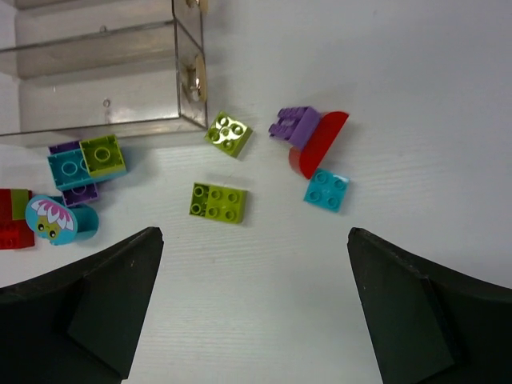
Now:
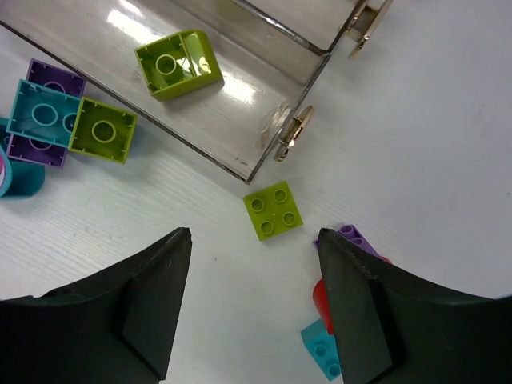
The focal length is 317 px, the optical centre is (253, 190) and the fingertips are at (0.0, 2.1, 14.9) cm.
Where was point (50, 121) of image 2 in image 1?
[74, 170]
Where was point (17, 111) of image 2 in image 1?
[55, 174]
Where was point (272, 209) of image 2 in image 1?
[223, 132]
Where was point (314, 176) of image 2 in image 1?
[242, 98]
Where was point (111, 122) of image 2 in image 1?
[103, 146]
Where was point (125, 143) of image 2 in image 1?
[118, 153]
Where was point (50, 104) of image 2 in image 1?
[69, 160]
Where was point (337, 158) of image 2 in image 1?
[248, 76]
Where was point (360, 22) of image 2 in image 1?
out of view
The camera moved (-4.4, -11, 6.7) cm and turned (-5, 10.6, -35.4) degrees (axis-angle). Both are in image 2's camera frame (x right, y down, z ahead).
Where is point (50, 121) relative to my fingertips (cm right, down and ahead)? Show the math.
In image 1: (74, 170)
Lens distortion: small
With the camera's turn undone = (74, 170) rotated by (5, -10.6, 35.4) degrees = (48, 4)
Disparity in y = 4 - 121 = -117 px
Pixels from centre = 4 - 190 = -186 px
Depth = (focal length · move down - pixels from centre · move ahead) / disparity = (317 · (-11) - (-186) · 6.7) / (-117) = (-3487 - (-1246.2)) / (-117) = -2240.8 / (-117) = 19.2 cm
Right of the camera ≈ -12.5 cm
Down from the camera ≈ -4.3 cm
Offset = (right, down, depth) - fingertips = (-12.5, -4.3, 19.2) - (0.0, 2.1, 14.9) = (-12.5, -6.4, 4.3) cm
Is that point where the fingertips would close? no
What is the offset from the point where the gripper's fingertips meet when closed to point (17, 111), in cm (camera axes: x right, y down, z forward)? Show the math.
In image 1: (55, 174)
Lens distortion: small
With the camera's turn undone = (55, 174) rotated by (5, -10.6, 35.4) degrees = (25, -7)
Disparity in y = -7 - 111 = -118 px
Pixels from centre = -7 - 190 = -197 px
Depth = (focal length · move down - pixels from centre · move ahead) / disparity = (317 · (-11) - (-197) · 6.7) / (-118) = (-3487 - (-1319.9)) / (-118) = -2167.1 / (-118) = 18.4 cm
Right of the camera ≈ -13.9 cm
Down from the camera ≈ -4.7 cm
Offset = (right, down, depth) - fingertips = (-13.9, -4.7, 18.4) - (0.0, 2.1, 14.9) = (-13.9, -6.8, 3.5) cm
Is that point where the fingertips would close? no
